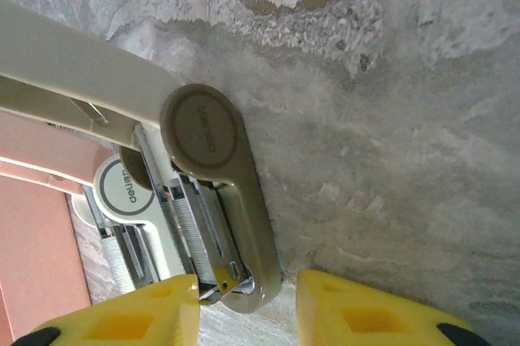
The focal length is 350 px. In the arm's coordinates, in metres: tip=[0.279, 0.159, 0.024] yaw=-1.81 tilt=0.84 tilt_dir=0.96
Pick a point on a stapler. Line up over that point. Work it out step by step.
Stapler: at (243, 208)
Where the gripper would land: (255, 284)
Gap right in the picture ≈ -0.004 m
Gap up in the picture ≈ 0.020 m
Picture right, in the arm's axes = (cos(yaw), sin(yaw)) = (cos(-1.81), sin(-1.81)) = (-0.237, -0.972)
Picture up, in the arm's axes = (-sin(yaw), cos(yaw)) = (0.972, -0.237)
Move = gap right * picture right + gap up * picture up = -0.004 * (-0.237, -0.972) + 0.020 * (0.972, -0.237) = (0.020, -0.001) m
New position = tip + move = (0.279, 0.159) + (0.020, -0.001) = (0.299, 0.158) m
Distance to move = sqrt(0.020^2 + (-0.001)^2) = 0.02002 m
Lined up before moving (within 0.02 m)? 0.02002 >= 0.02, so no
